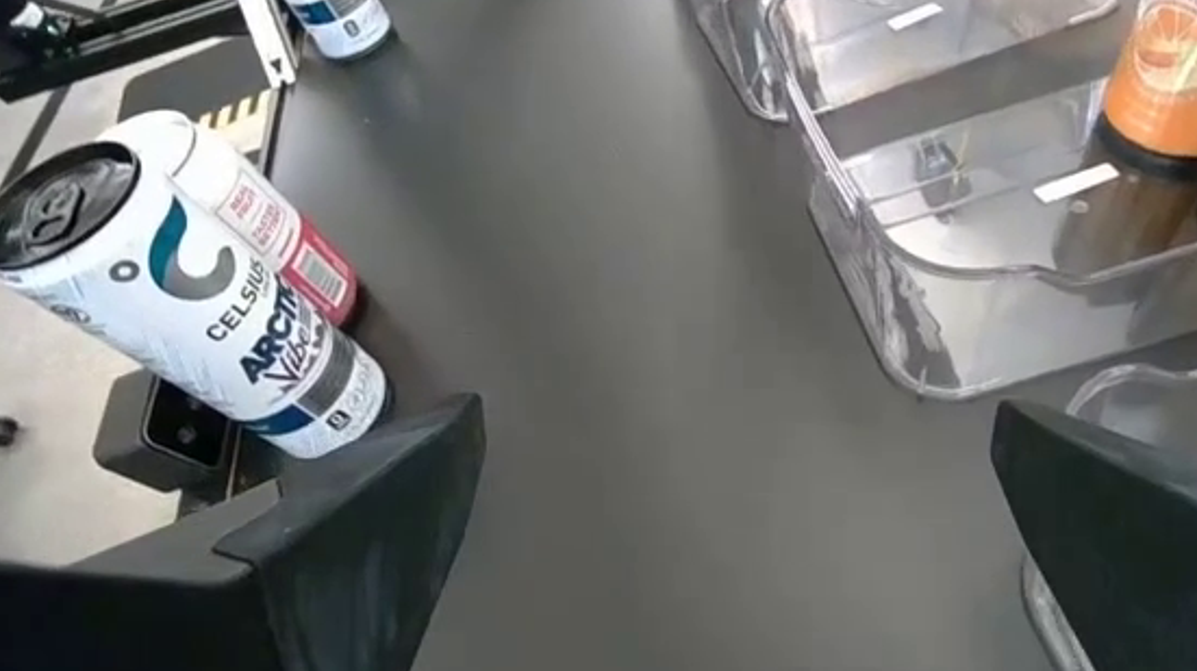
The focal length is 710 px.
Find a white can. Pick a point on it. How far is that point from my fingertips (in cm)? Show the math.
Where the fingertips would meet: at (746, 420), depth ≈ 10.9 cm
White can: at (101, 246), depth ≈ 22.1 cm
Forward = object depth − fingertip depth = 22.1 − 10.9 = 11.2 cm
Right of the fingertips ≈ -19.2 cm
Down from the fingertips ≈ -3.5 cm
Total distance = √(forward² + right² + down²) = √(11.2² + (-19.2)² + (-3.5)²) = 22.5 cm
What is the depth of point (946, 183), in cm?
35.9
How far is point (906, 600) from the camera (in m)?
0.26
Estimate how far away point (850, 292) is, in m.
0.33
